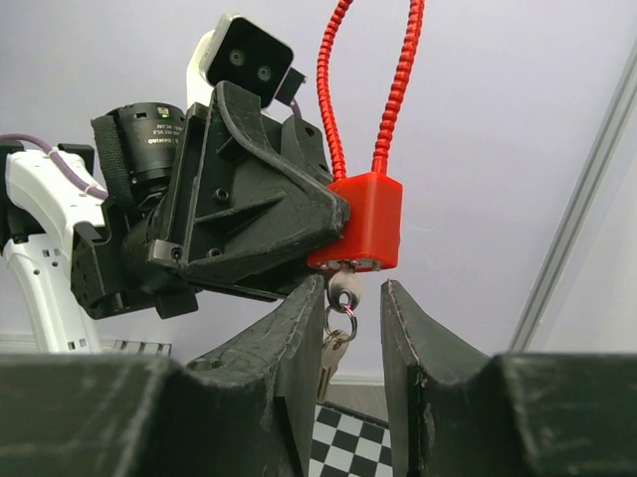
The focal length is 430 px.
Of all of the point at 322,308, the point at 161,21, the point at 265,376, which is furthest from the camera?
the point at 161,21

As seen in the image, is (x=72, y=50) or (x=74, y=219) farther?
(x=72, y=50)

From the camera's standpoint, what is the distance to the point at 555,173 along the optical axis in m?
0.782

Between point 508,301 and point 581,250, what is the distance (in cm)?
17.9

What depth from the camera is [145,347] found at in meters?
0.795

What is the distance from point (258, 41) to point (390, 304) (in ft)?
0.627

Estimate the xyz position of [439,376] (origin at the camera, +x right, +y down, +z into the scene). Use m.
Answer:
(0.019, 0.022, 0.066)

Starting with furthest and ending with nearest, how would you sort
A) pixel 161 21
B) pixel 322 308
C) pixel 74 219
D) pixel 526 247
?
1. pixel 526 247
2. pixel 161 21
3. pixel 74 219
4. pixel 322 308

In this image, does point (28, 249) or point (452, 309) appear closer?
point (28, 249)

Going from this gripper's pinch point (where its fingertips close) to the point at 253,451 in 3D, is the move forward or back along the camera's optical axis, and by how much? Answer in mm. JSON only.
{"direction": "back", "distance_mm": 89}

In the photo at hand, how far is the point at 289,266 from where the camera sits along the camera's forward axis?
7.80 inches

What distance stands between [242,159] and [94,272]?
0.553 ft

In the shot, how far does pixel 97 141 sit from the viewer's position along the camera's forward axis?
0.952 feet

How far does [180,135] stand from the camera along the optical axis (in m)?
0.226

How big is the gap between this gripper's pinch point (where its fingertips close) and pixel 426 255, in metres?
0.693

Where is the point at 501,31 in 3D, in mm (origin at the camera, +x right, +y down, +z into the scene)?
(298, -339, 673)

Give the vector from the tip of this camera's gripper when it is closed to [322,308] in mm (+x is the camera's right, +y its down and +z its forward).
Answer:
(-10, 6, -8)

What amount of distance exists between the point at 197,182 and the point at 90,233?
177mm

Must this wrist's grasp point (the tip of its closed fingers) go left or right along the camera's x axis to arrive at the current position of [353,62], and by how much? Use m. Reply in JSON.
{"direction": "right", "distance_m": 0.045}

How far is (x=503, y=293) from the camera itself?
2.863 feet

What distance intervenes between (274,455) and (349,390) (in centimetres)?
74.6

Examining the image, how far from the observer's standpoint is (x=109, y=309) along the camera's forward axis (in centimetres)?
31.7

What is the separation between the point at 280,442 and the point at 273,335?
1.02 inches

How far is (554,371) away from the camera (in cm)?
3.2

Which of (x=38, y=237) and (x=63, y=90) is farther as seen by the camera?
(x=63, y=90)

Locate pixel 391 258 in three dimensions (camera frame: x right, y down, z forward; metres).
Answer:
(0.025, 0.007, 0.143)

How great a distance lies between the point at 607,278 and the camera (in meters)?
0.736
